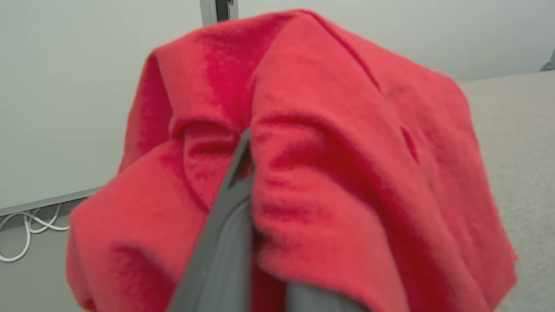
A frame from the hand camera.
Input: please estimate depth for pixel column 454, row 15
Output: Roughly 33.5 in from the viewpoint.
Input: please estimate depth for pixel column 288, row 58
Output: Roughly 3.2 in from the viewpoint.
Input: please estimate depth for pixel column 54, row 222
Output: Roughly 32.3 in from the viewpoint.
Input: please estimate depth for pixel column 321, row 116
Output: Roughly 2.8 in from the viewpoint.
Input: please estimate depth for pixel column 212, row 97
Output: Roughly 3.5 in from the viewpoint.
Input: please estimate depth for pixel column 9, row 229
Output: Roughly 31.6 in from the viewpoint.
